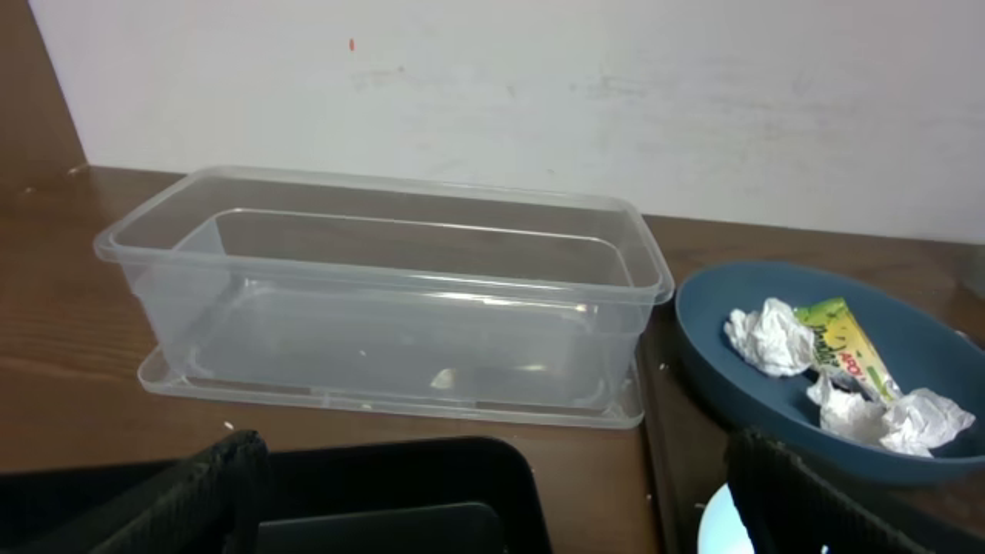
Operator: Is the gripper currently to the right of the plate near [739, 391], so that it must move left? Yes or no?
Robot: no
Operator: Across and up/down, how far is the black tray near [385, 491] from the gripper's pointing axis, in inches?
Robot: 2.2 in left, then 5.3 in down
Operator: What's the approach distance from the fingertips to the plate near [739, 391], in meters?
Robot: approximately 0.157 m
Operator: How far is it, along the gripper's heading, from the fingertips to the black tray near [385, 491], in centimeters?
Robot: approximately 10.7 cm
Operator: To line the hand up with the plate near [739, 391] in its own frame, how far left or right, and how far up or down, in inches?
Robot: 5.5 in right, then 4.4 in down
